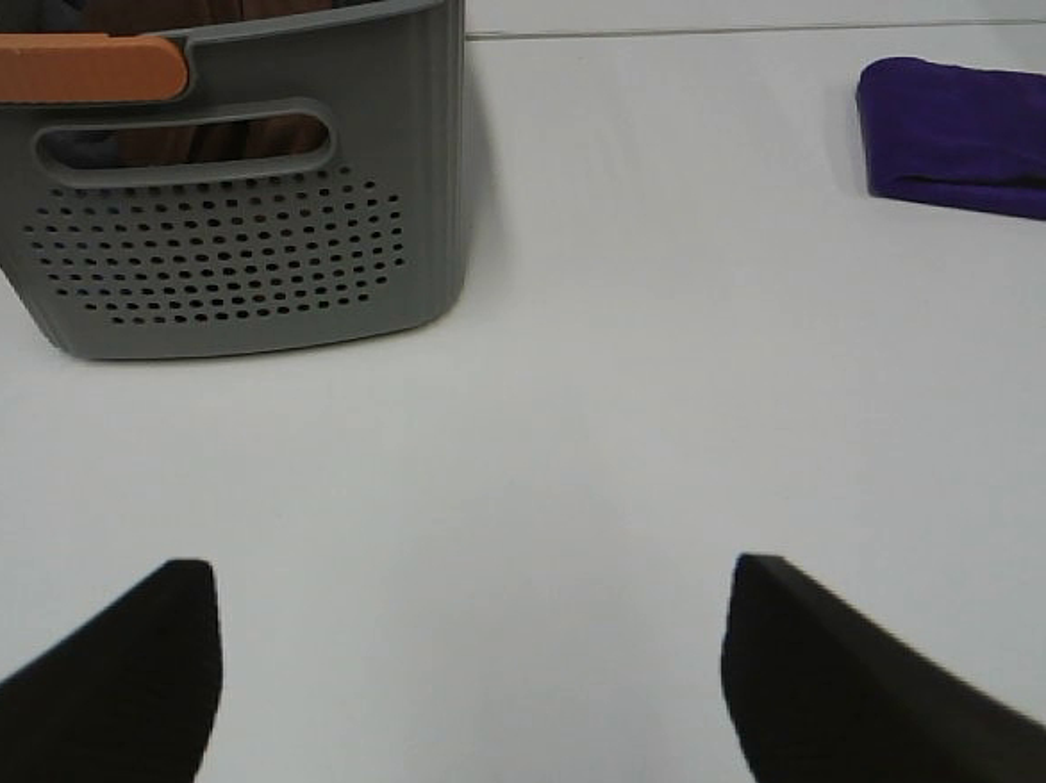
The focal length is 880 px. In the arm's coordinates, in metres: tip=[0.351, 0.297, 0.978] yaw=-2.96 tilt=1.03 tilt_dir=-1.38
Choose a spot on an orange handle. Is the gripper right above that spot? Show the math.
Orange handle: pixel (38, 68)
Spot straight below the gripper: below the picture
Error right in the picture ≈ -0.157 m
Error up in the picture ≈ 0.242 m
Picture right, in the arm's axes = (cos(yaw), sin(yaw)) = (cos(-2.96), sin(-2.96)) = (-0.984, -0.181)
Picture up, in the arm's axes = (-sin(yaw), cos(yaw)) = (0.181, -0.984)
Move = error right · picture right + error up · picture up = -0.157 · (-0.984, -0.181) + 0.242 · (0.181, -0.984) = (0.198, -0.210) m
Goal = tip + move = (0.351, 0.297) + (0.198, -0.210) = (0.549, 0.087) m
Distance to move = √(0.198² + (-0.210)²) = 0.289 m
Lined up (within 0.02 m)? 0.289 ≥ 0.02, so no
